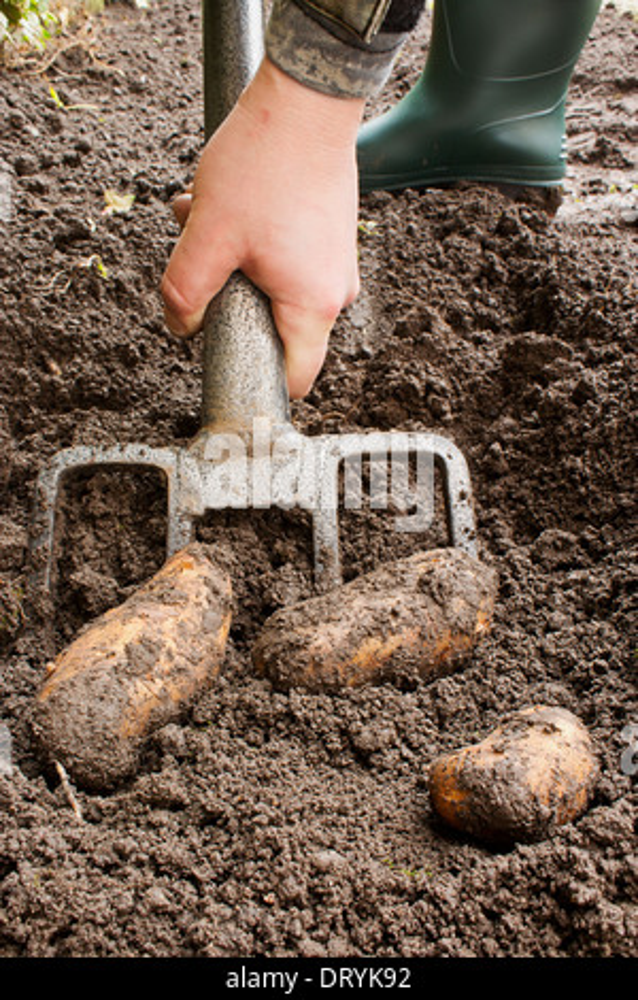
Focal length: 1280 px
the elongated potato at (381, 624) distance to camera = 51.9 centimeters
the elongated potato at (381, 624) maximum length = 10.3 centimeters
